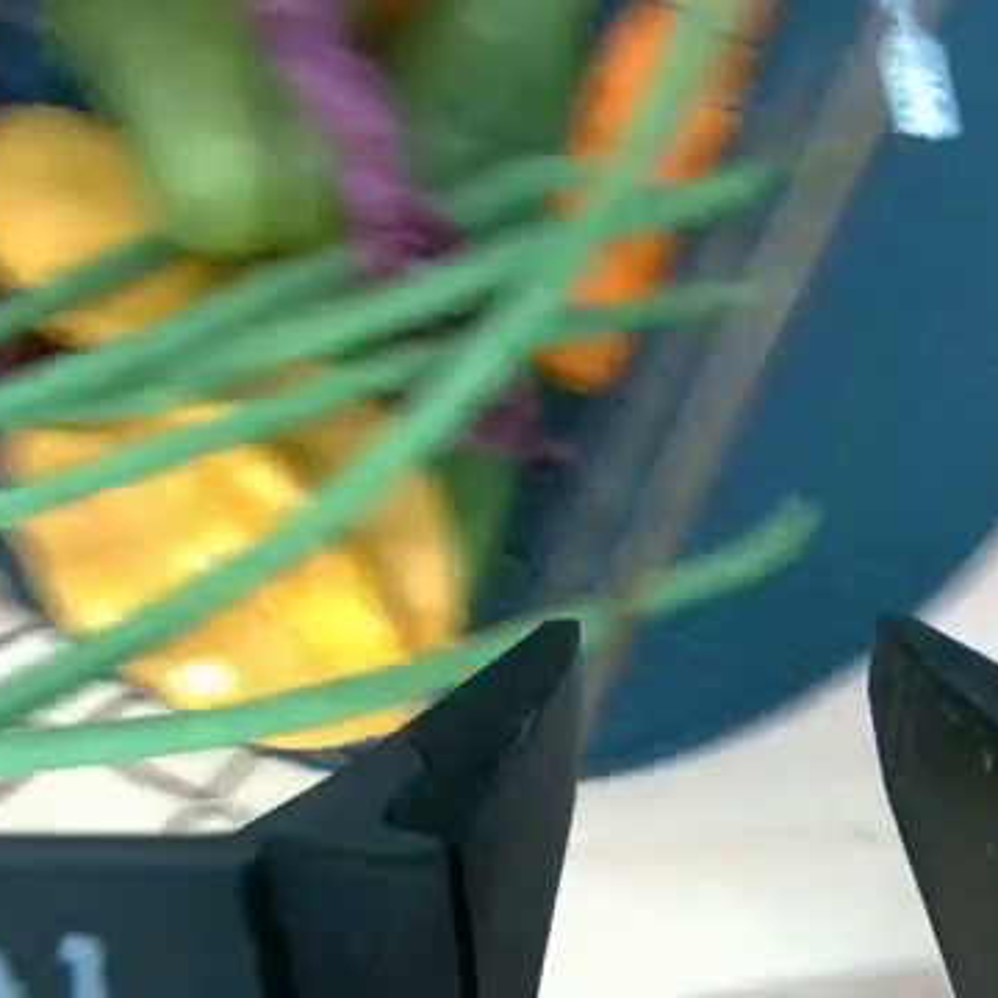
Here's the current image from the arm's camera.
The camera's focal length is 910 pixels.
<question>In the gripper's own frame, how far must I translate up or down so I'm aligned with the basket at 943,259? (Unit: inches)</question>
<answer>up 1.2</answer>
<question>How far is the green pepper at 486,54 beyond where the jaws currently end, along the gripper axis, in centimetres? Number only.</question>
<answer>13.9</answer>
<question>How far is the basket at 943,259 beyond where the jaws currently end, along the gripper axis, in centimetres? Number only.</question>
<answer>15.8</answer>
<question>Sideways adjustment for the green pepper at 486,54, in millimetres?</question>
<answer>left 47</answer>
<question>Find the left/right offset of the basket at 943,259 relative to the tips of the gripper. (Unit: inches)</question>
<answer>right 2.8</answer>
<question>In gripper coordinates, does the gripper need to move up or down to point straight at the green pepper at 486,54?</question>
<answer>up</answer>
